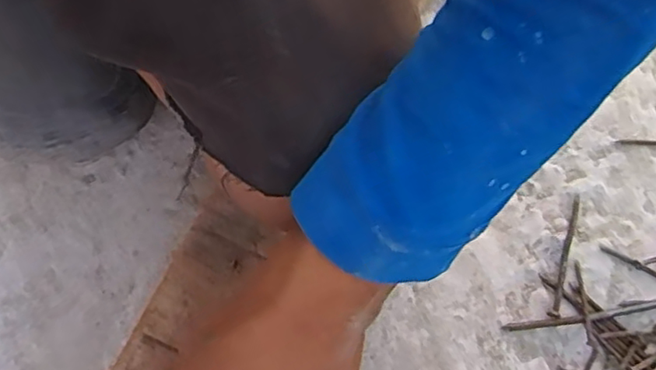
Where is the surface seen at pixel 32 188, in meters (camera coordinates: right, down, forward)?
(-0.172, 0.002, 0.367)

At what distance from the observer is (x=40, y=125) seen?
0.332 m

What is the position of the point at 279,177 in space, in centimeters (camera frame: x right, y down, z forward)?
(-1.7, -0.3, 22.4)

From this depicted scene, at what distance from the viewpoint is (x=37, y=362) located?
33.5 centimetres

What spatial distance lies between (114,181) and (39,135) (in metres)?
0.053

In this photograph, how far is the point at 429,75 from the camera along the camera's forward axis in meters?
0.185

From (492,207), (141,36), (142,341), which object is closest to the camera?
(492,207)

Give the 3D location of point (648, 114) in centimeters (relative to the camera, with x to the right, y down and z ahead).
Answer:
(20.1, -4.4, 38.2)

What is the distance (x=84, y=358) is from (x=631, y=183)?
1.075 ft

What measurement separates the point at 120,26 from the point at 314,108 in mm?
87

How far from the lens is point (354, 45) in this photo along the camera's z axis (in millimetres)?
224

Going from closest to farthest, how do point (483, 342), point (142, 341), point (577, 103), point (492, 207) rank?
point (577, 103) → point (492, 207) → point (142, 341) → point (483, 342)

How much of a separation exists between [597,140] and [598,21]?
0.232 metres

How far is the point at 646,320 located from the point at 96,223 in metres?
0.315

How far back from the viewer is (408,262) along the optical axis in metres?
0.199

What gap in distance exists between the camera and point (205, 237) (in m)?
0.319

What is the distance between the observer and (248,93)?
0.223m

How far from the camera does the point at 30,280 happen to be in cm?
35.0

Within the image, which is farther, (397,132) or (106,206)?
(106,206)

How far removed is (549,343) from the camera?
0.340 metres

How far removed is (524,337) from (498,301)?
23mm

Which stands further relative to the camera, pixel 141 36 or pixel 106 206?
pixel 106 206
